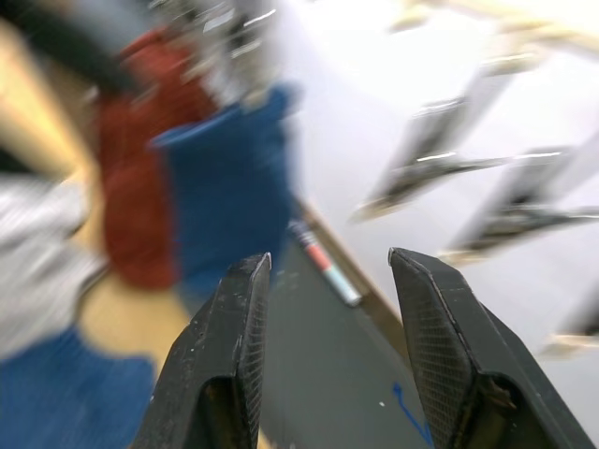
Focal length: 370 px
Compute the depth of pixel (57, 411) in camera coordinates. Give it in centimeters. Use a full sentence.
In camera coordinates, pixel (57, 411) has a depth of 21.1 centimeters.
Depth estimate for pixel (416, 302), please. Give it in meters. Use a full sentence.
In this image, the depth of pixel (416, 302) is roughly 0.083 meters.
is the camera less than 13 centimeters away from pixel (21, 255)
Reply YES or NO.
NO.
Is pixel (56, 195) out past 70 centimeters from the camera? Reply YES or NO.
NO.
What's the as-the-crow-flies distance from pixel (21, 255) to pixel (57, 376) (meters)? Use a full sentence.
The segment joining pixel (21, 255) and pixel (57, 376) has a length of 0.095 meters.
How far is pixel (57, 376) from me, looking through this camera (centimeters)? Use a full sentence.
Seen from the camera, pixel (57, 376) lies at a depth of 22.4 centimeters.
